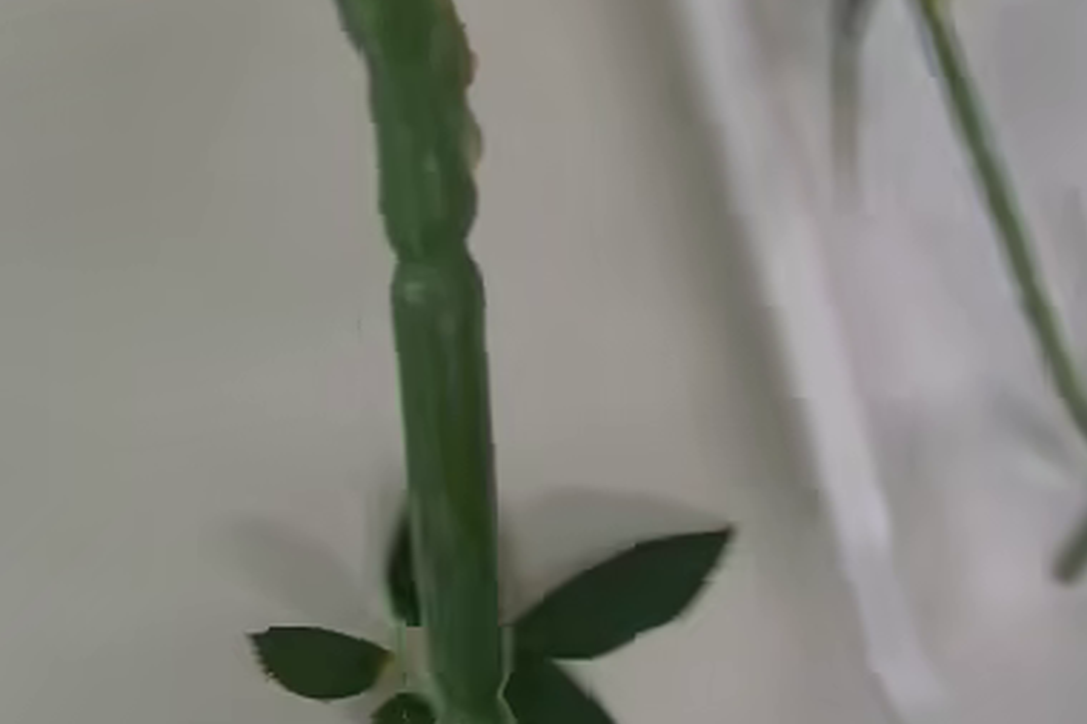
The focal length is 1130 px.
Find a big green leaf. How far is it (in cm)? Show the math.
Position in the image: (613, 602)
Edge pixels: (607, 558), (645, 631)
Size in pixels = sqrt((645 - 607)**2 + (631 - 558)**2) = 82 px
Actual size ~ 2.6 cm
Depth = focal length * actual size / size in pixels = 1130 * 2.6 / 82 = 35.8 cm
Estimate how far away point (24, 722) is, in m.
0.44
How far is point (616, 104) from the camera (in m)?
0.30
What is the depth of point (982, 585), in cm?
30.6
